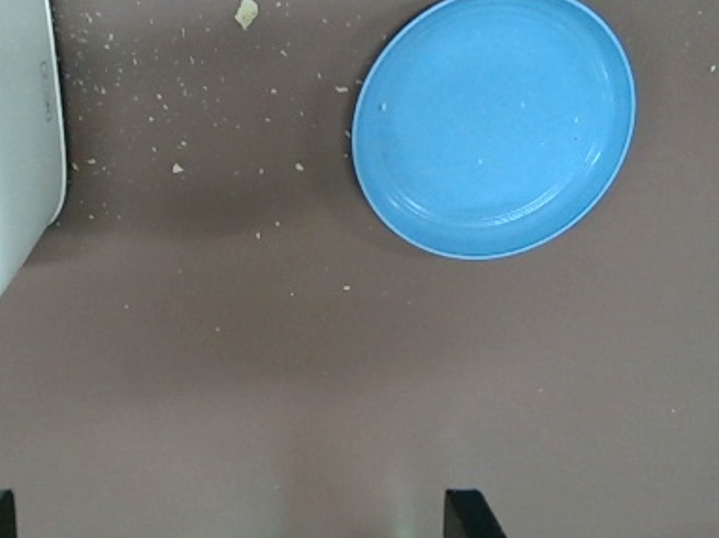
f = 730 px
Prompt: Would a 10cm slot accommodate the plate at (x=495, y=110) widthwise? True or false?
Response: False

Prompt: What's the z-distance of the plate at (x=495, y=110) from the camera?
Response: Around 51.7cm

